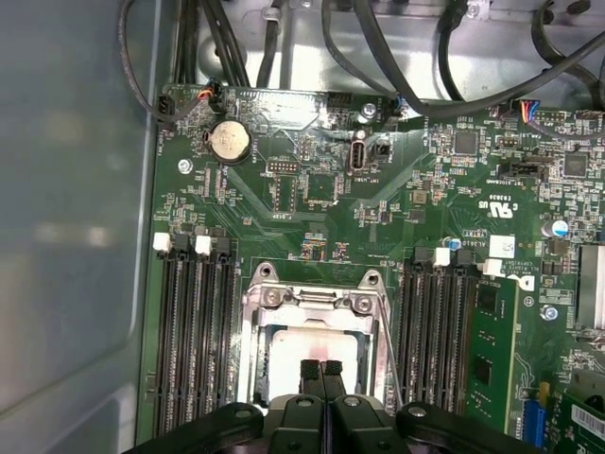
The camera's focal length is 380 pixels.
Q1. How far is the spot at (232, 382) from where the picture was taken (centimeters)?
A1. Around 19.4 cm.

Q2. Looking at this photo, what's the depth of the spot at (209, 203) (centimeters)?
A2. Around 19.7 cm.

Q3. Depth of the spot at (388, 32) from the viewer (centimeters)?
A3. Around 21.0 cm.

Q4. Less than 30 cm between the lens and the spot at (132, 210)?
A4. Yes.

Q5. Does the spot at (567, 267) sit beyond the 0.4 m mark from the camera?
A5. No.

